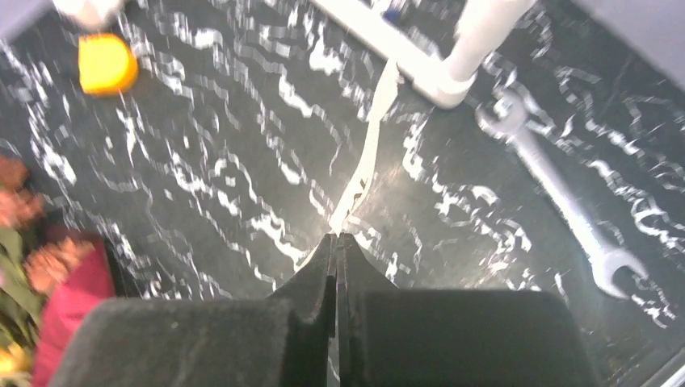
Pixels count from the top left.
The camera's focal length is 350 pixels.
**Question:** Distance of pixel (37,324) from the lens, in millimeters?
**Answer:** Approx. 327 mm

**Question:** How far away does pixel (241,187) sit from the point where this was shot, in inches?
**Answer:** Approx. 14.4 in

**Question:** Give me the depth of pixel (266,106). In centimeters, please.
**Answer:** Approx. 37.7 cm

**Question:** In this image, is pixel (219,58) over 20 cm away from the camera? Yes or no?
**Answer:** Yes

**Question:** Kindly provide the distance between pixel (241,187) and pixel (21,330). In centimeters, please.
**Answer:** Approx. 24.0 cm

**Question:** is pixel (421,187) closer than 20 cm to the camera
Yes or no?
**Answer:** No

